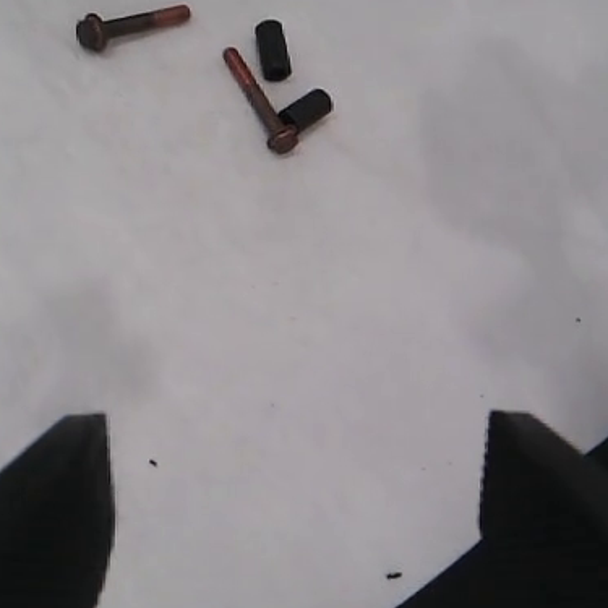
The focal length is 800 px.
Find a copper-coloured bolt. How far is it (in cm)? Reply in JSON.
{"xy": [94, 33], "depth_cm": 45.1}
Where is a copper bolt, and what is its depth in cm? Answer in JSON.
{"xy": [281, 140], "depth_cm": 47.6}
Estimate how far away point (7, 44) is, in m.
0.442
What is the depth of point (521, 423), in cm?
11.0
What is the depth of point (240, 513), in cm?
39.2
